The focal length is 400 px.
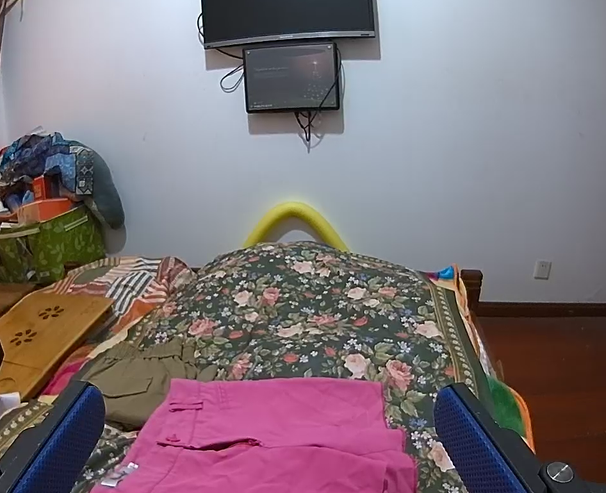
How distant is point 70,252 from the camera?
1.621 meters

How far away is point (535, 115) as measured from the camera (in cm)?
150.3

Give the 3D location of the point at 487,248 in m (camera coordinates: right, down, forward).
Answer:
(0.877, -0.004, 1.739)

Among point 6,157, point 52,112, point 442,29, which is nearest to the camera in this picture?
point 442,29

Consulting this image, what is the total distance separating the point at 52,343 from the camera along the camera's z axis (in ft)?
2.616

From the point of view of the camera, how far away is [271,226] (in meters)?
1.811

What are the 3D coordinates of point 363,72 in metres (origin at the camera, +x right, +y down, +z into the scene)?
(0.267, -0.739, 1.559)

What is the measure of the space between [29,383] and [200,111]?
138.9 cm

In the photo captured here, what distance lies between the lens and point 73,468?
0.076 m

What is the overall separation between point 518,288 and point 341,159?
42.81 inches

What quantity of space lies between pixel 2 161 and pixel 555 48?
2.745 m

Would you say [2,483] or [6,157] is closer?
[2,483]

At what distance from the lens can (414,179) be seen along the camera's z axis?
168.4cm

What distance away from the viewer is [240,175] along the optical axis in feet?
5.814

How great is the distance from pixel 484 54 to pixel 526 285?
3.659ft

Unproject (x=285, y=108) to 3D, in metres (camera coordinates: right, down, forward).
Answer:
(-0.065, -0.574, 1.579)

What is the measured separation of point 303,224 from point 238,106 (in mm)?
608

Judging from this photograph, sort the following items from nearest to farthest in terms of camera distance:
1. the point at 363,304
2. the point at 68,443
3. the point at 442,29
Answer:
the point at 68,443
the point at 363,304
the point at 442,29

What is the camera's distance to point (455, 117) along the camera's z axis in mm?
1568

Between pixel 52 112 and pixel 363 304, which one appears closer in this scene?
pixel 363 304

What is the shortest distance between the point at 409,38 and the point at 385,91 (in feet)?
0.878

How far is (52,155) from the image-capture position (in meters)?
1.568

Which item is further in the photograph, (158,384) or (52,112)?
(52,112)
